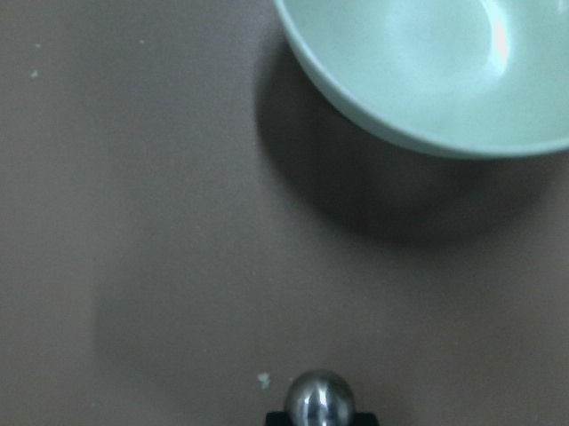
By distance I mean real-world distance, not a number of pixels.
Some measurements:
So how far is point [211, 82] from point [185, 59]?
1.5 cm

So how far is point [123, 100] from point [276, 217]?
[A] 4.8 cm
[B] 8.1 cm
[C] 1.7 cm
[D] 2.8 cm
B

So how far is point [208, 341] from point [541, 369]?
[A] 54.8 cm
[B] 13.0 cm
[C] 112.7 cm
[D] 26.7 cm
B

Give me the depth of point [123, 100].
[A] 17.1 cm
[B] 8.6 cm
A

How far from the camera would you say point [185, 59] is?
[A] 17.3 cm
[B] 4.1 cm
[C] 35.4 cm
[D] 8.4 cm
A

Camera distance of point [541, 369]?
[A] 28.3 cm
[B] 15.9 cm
B

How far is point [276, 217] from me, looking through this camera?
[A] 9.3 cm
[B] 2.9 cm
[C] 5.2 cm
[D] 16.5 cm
D

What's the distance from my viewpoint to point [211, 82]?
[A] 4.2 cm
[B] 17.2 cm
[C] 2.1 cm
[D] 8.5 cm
B

